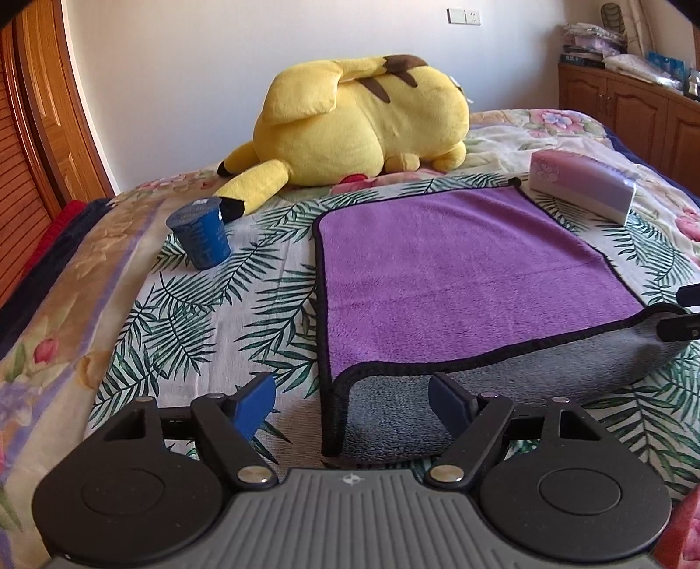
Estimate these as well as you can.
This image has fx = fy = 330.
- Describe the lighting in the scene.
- soft indoor light, fairly even
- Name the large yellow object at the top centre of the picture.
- a Pikachu plush toy
- Point (368, 92) closer than point (461, 339)? Write 1 for yes and 0 for no.
- 0
- how far away is the purple-and-grey fleece towel seen at (460, 279) from the camera in this shot
Reply in plain English.
- Somewhere near 26.0 cm.
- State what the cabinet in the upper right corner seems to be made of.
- wood
- Say how far point (489, 287) is from the purple-and-grey fleece towel seen at (460, 279). Reply in plain English.
- approx 2.6 cm
- Work out how far point (403, 87) is from point (520, 113). Reply in plain English.
- Close to 51.5 cm.
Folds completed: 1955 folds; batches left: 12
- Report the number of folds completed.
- 1955 folds
